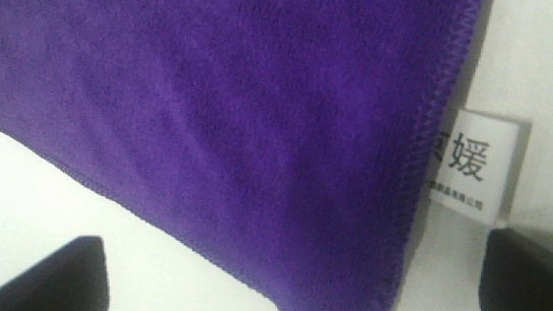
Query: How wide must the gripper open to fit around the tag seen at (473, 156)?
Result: 1.6 cm
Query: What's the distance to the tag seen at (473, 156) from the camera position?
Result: 10.8 cm
